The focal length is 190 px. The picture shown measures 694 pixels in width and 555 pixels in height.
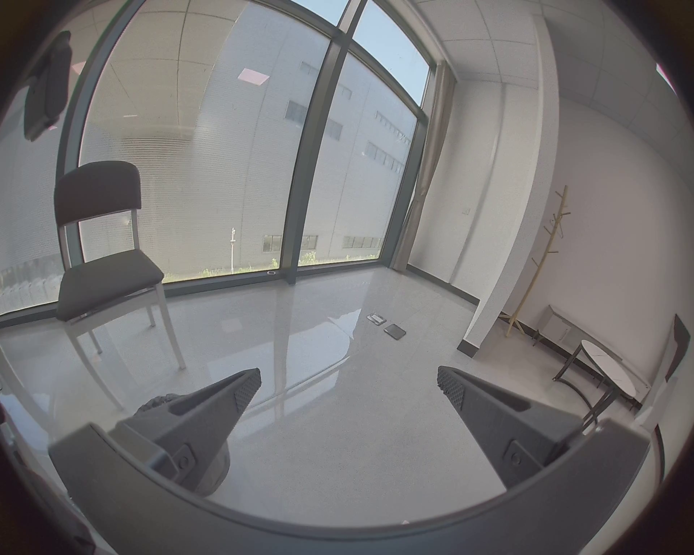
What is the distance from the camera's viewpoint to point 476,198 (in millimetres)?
1886

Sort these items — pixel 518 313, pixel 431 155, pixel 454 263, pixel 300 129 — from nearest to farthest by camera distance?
pixel 300 129 < pixel 518 313 < pixel 431 155 < pixel 454 263

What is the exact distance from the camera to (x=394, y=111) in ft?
5.18

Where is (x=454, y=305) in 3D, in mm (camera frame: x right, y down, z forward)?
(1207, 312, 1900)

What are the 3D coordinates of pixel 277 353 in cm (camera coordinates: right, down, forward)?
(-33.9, 37.0, 84.5)

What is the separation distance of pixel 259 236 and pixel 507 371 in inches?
83.33

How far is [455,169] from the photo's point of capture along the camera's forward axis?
197.2cm

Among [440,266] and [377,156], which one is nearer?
[377,156]

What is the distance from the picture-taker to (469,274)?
6.882 ft

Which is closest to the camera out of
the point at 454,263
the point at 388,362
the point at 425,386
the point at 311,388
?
the point at 311,388

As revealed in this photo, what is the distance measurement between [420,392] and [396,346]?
0.34m

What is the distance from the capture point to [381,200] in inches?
82.95

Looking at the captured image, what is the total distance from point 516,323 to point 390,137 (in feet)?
8.23

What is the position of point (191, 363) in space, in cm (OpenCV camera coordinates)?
(-68.2, 37.6, 62.9)

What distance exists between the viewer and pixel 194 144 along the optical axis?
73.5 cm

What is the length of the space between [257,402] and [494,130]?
3.26m

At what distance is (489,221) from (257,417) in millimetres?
2671

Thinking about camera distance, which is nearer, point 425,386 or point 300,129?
point 425,386

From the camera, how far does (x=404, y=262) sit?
241.5 cm

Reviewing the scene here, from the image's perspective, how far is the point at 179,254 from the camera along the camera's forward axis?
3.099 ft

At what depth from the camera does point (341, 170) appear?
1.52m

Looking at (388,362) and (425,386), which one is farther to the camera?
(388,362)

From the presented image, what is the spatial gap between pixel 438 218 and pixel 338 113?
5.665 ft
